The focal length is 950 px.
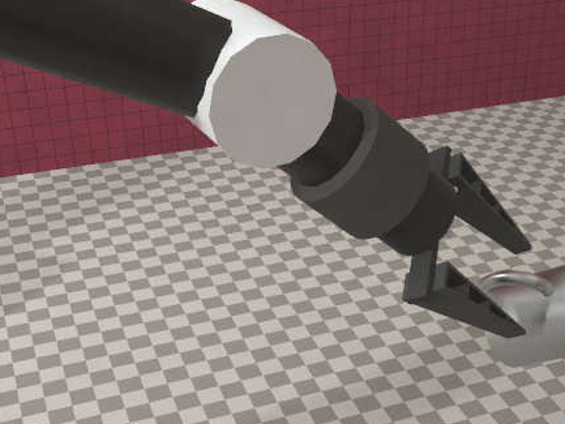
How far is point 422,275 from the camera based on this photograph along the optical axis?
0.594 m

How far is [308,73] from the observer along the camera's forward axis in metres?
0.507

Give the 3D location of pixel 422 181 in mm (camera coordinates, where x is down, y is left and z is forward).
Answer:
(-18, -84, 567)

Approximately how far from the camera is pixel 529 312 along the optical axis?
0.669 metres

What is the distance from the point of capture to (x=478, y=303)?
62.5cm

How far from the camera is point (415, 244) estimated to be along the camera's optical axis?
0.594 m

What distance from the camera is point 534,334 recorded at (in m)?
0.668

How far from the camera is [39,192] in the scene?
111.6 cm

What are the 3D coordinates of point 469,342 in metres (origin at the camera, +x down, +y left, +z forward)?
(0.116, -0.166, 0.829)

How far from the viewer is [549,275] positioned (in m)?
0.671

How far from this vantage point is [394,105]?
1515 mm
